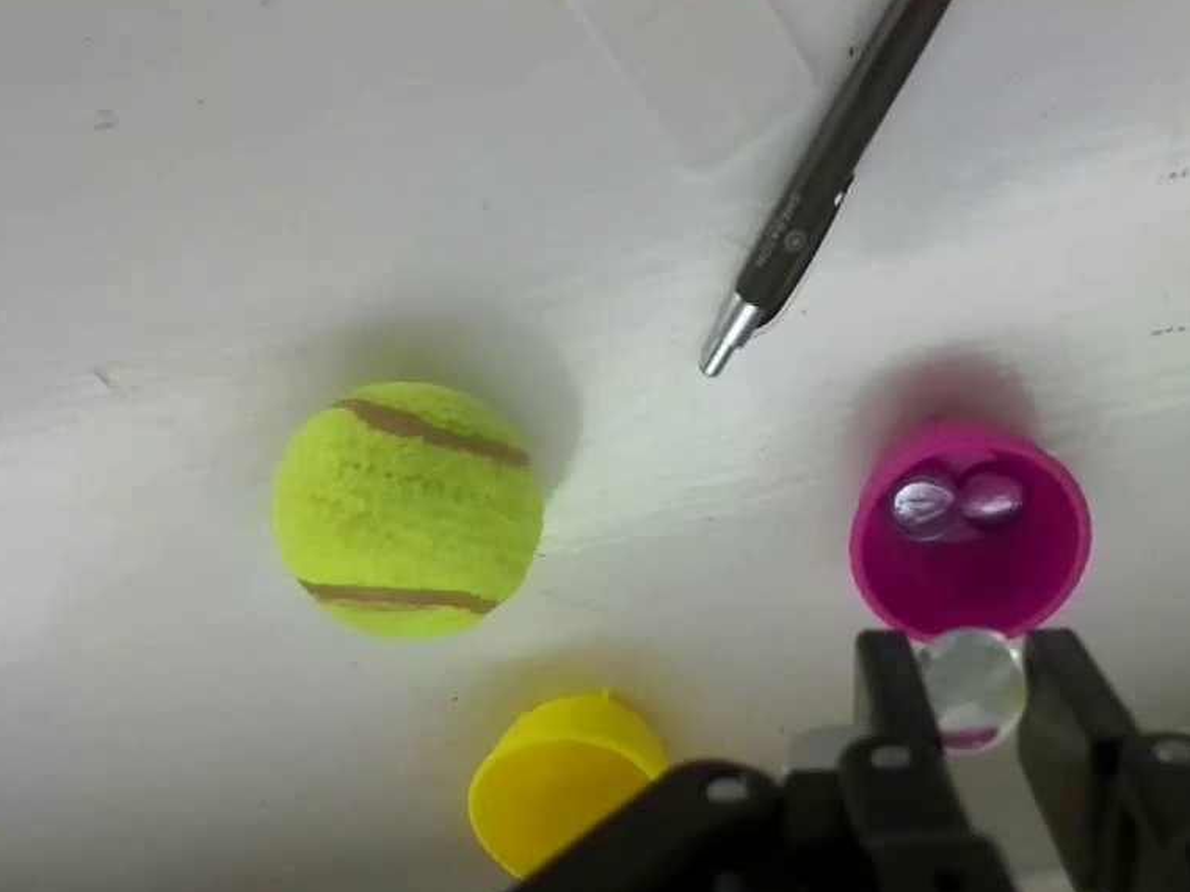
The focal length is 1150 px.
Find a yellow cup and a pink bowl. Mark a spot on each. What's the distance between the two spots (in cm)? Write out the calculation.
Yellow cup: pixel (558, 784), depth ≈ 35.0 cm
Pink bowl: pixel (963, 577), depth ≈ 30.7 cm
Gap across the image ≈ 13.2 cm
Depth gap = 35.0 − 30.7 = 4.3 cm
Straight-line distance = √(gap across the image² + depth gap²) = √(13.2² + 4.3²) = 13.9 cm
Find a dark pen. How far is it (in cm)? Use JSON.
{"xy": [827, 179], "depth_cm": 26.6}
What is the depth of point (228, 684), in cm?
35.1
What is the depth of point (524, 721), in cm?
33.2
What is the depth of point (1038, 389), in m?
0.298
